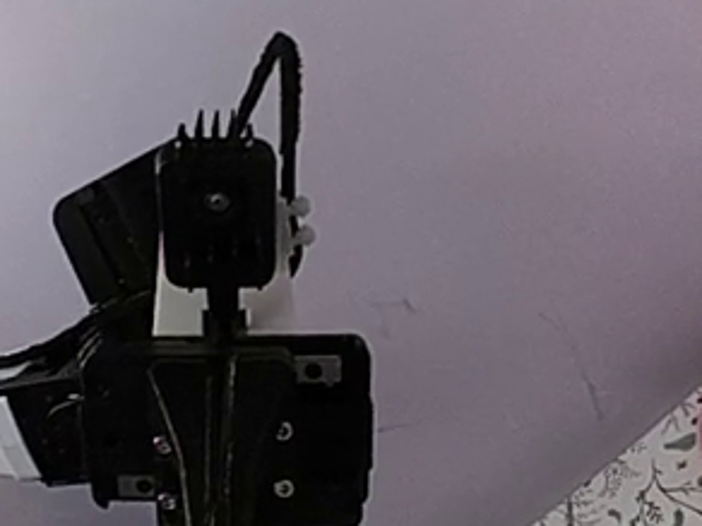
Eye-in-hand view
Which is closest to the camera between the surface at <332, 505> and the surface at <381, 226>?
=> The surface at <332, 505>
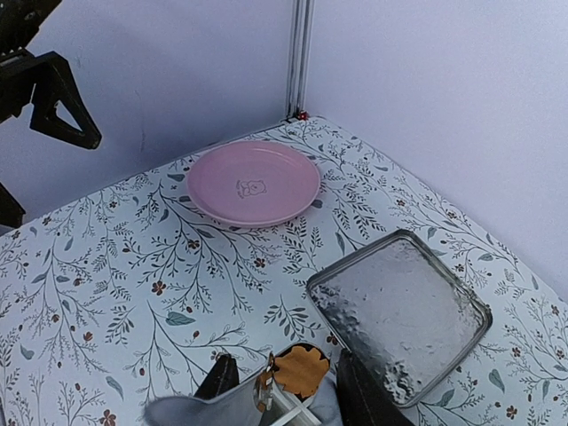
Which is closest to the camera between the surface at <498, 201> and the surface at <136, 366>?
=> The surface at <136, 366>
